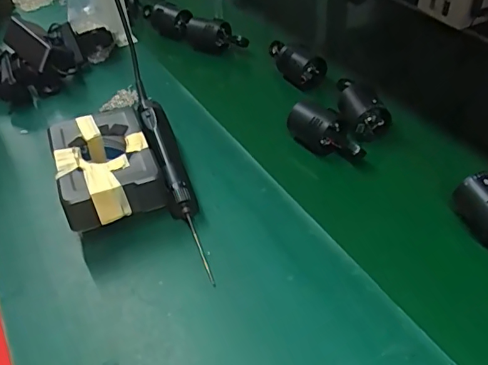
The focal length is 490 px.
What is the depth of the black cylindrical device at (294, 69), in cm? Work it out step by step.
Opposite edges: (269, 45), (322, 80)
True size ≈ 10.8 cm
Apparent size = √((322 - 269)² + (80 - 45)²) = 64 px
Distance = focal length × true size / apparent size = 490 × 10.8 / 64 = 82.7 cm
